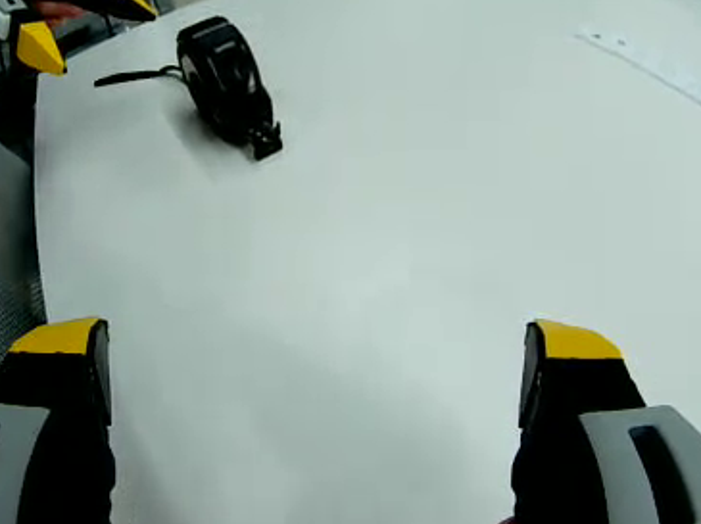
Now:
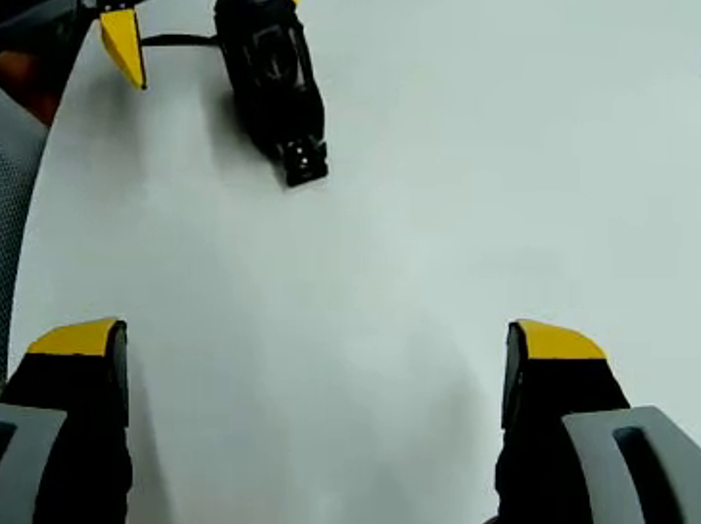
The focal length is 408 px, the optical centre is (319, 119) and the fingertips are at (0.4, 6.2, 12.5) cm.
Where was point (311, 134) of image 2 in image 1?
[265, 121]
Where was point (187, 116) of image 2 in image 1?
[159, 130]
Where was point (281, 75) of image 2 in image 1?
[241, 78]
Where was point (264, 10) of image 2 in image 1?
[223, 32]
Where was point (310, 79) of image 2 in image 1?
[258, 83]
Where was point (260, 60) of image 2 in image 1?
[224, 68]
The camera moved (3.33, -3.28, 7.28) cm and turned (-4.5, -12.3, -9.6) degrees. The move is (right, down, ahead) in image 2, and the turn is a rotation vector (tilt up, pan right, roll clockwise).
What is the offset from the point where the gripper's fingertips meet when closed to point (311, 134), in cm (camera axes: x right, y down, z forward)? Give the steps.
In image 1: (265, 121)
Lens distortion: small
Without the rotation = (265, 121) rotated by (4.5, 12.3, 9.6) degrees = (356, 87)
Parallax in y = 87 - 134 = -47 px
Pixels from centre = 87 - 119 = -32 px
Depth = (focal length × move down - pixels from centre × move ahead) / parallax = (408 × (-3.28) - (-32) × 7.28) / (-47) = (-1338.24 - (-232.96)) / (-47) = -1105.28 / (-47) = 23.5 cm
Right of the camera = (x - centre x) × depth / focal length = (311 - 319) × 23.5 / 408 = -0.5 cm
Down from the camera = (y - centre y) × depth / focal length = (134 - 119) × 23.5 / 408 = 0.9 cm
Offset = (right, down, depth) - fingertips = (-0.5, 0.9, 23.5) - (0.4, 6.2, 12.5) = (-0.9, -5.3, 11.0) cm
Would closing now pinch that exact spot? no
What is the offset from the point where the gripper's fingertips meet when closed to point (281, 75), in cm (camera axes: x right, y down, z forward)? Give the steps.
In image 1: (241, 78)
Lens distortion: small
Without the rotation = (241, 78) rotated by (4.5, 12.3, 9.6) degrees = (339, 41)
Parallax in x = 339 - 281 = 58 px
Pixels from centre = 339 - 319 = 20 px
Depth = (focal length × move right - pixels from centre × move ahead) / parallax = (408 × 3.33 - 20 × 7.28) / 58 = (1358.64 - 145.6) / 58 = 1213.04 / 58 = 20.9 cm
Right of the camera = (x - centre x) × depth / focal length = (281 - 319) × 20.9 / 408 = -1.9 cm
Down from the camera = (y - centre y) × depth / focal length = (75 - 119) × 20.9 / 408 = -2.3 cm
Offset = (right, down, depth) - fingertips = (-1.9, -2.3, 20.9) - (0.4, 6.2, 12.5) = (-2.3, -8.5, 8.4) cm
Would closing now pinch that exact spot? no
